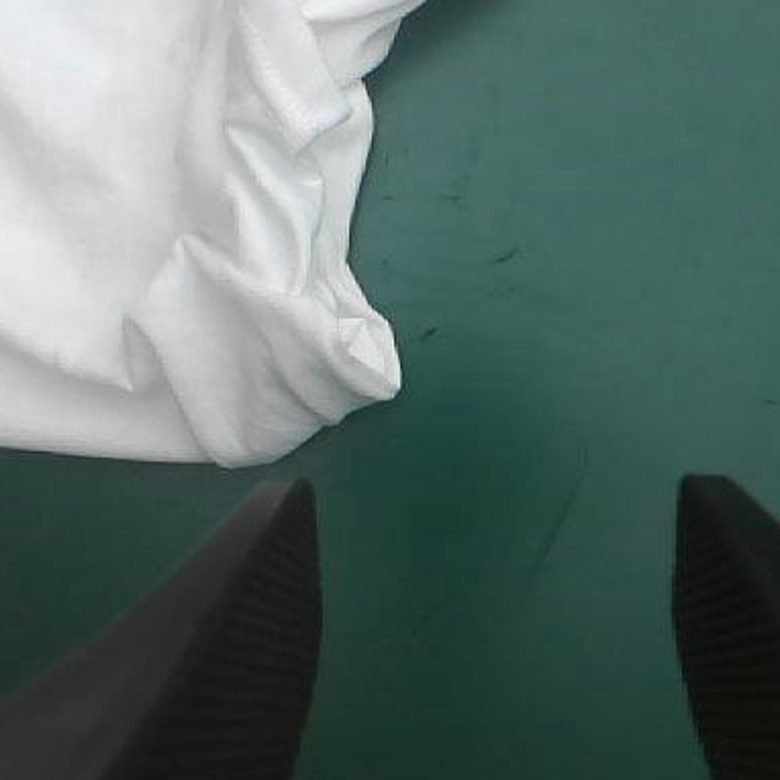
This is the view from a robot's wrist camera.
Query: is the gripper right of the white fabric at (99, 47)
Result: yep
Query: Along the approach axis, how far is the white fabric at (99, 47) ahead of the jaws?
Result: 7.5 inches
